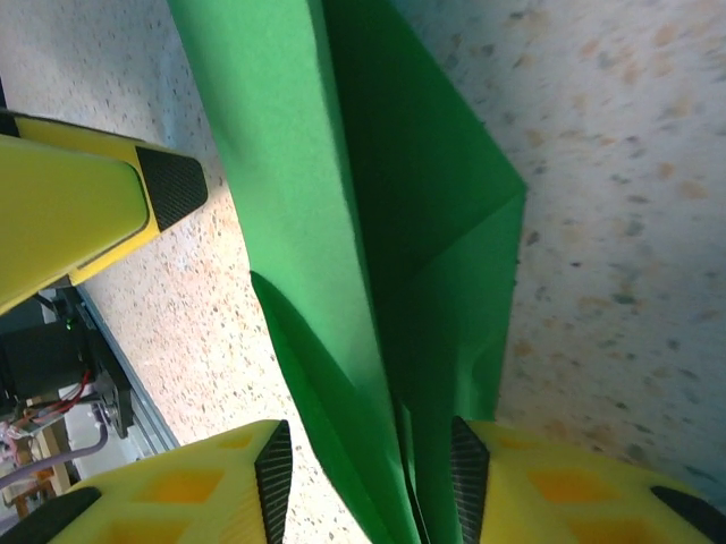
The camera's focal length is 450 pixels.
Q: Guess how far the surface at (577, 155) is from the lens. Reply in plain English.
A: The surface at (577, 155) is at a depth of 7 cm.
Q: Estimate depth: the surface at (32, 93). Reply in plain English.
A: The surface at (32, 93) is at a depth of 39 cm.
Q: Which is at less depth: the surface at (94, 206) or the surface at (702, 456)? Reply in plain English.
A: Between the surface at (94, 206) and the surface at (702, 456), the one that comes first in depth is the surface at (702, 456).
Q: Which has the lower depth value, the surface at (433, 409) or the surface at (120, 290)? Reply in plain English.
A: In this photo, of the surface at (433, 409) and the surface at (120, 290), the one closer to the camera is the surface at (433, 409).
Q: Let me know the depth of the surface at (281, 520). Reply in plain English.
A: Seen from the camera, the surface at (281, 520) lies at a depth of 9 cm.
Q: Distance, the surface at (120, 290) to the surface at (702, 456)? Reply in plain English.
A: Going straight from the surface at (120, 290) to the surface at (702, 456) covers 33 cm.
